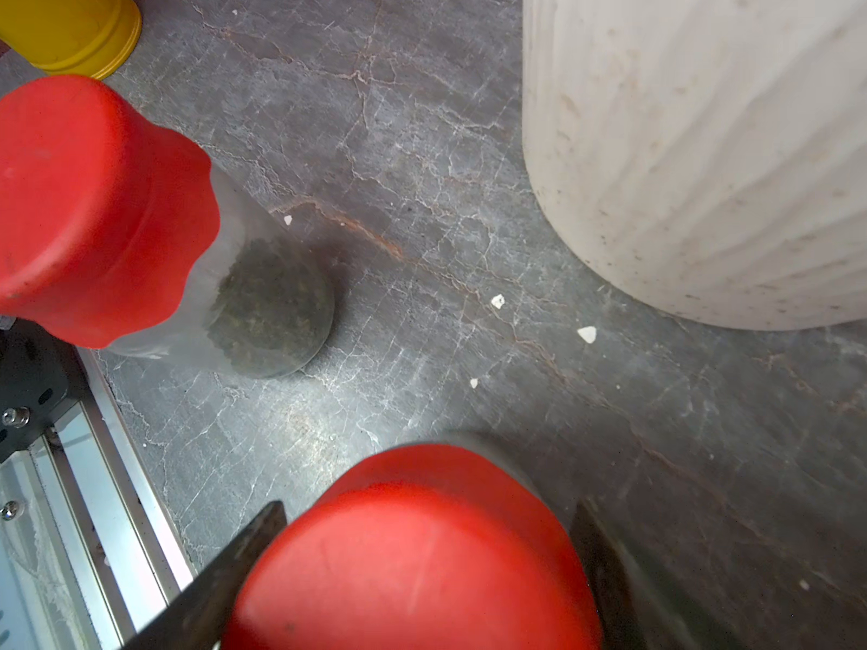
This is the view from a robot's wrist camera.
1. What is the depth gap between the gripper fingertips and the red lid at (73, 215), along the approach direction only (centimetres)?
Estimated 2.4 cm.
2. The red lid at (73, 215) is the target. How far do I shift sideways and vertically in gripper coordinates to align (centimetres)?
Shift 8.5 cm left and 7.0 cm up.
